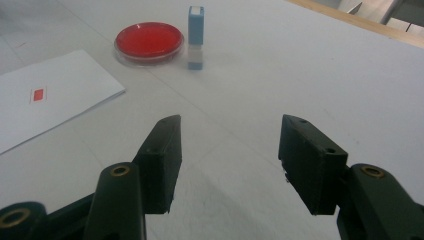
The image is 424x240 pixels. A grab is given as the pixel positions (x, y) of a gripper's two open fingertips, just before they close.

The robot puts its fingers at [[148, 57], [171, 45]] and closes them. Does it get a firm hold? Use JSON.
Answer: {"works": false, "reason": "too_narrow"}

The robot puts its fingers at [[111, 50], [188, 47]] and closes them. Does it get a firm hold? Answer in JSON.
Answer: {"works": true}

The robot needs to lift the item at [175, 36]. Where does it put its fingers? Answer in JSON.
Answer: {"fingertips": [[110, 51], [187, 43]]}

